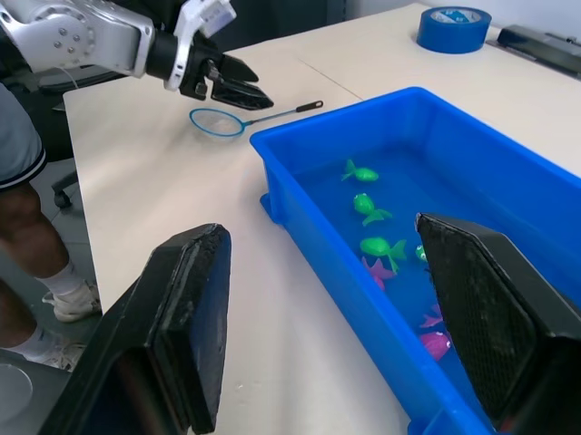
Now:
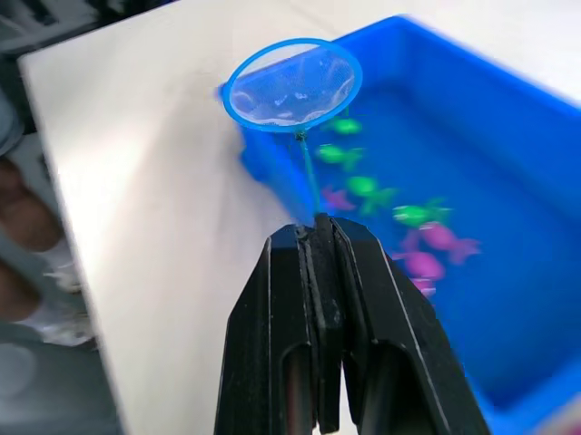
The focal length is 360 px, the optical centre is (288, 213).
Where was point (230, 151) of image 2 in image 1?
[251, 195]
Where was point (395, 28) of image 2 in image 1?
[412, 97]
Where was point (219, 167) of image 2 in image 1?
[239, 208]
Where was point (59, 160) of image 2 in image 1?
[88, 189]
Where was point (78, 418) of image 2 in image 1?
out of view
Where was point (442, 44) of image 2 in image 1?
[455, 114]
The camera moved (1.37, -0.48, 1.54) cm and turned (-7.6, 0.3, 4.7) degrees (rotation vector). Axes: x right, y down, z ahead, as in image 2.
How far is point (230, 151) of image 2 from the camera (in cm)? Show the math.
Same point in image 1: (251, 195)
Lens distortion: small
Corrected for the turn = (251, 195) rotated by (7.6, -0.3, -4.7) degrees = (245, 150)
Parallax in x = 245 - 230 = 15 px
Pixels from centre = 245 - 288 = -43 px
Depth = (focal length * move right - pixels from centre * move ahead) / parallax = (360 * 1.37 - (-43) * 1.54) / 15 = (493.2 - (-66.22)) / 15 = 559.42 / 15 = 37.3 cm
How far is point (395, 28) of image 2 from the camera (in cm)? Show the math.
Same point in image 1: (412, 97)
Lens distortion: small
Corrected for the turn = (412, 97) rotated by (7.6, -0.3, -4.7) degrees = (404, 31)
Parallax in x = 404 - 395 = 9 px, too small to triangulate
Depth ≈ 33.3 cm
